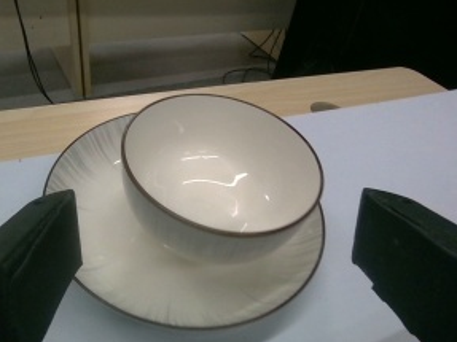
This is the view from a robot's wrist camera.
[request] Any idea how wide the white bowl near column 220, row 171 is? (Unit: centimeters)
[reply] 11 centimeters
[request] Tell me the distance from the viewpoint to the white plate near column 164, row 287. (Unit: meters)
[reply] 0.21 meters
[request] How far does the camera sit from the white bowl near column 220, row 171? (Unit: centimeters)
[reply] 24 centimeters
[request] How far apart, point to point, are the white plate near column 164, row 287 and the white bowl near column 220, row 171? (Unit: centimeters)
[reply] 9 centimeters
